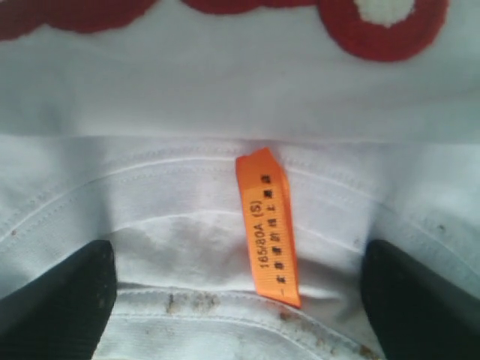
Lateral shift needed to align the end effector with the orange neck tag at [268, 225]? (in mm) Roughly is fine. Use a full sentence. The horizontal offset in the image from the tool tip to the orange neck tag at [268, 225] is 9 millimeters right.
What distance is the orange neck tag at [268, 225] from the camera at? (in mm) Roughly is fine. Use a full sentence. The orange neck tag at [268, 225] is at a depth of 106 millimeters.
